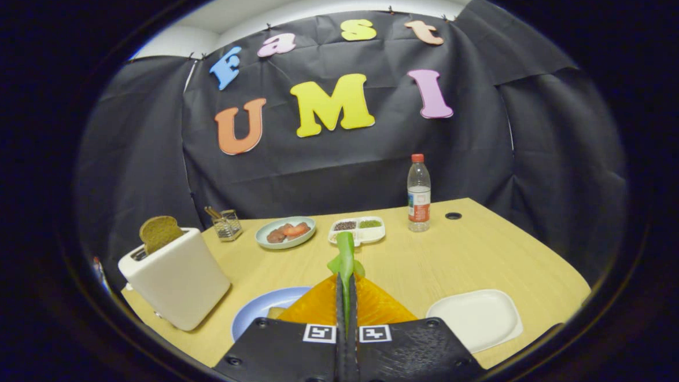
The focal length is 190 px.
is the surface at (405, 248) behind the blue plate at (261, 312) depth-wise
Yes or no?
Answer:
yes
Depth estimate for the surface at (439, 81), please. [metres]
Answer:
approx. 0.635 metres
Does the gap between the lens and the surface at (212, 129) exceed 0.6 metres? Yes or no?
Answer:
yes
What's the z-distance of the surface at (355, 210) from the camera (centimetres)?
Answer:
approx. 84.5 centimetres
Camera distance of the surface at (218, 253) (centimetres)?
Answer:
approx. 49.5 centimetres
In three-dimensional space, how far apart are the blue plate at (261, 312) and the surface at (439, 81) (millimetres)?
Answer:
approx. 1110 millimetres
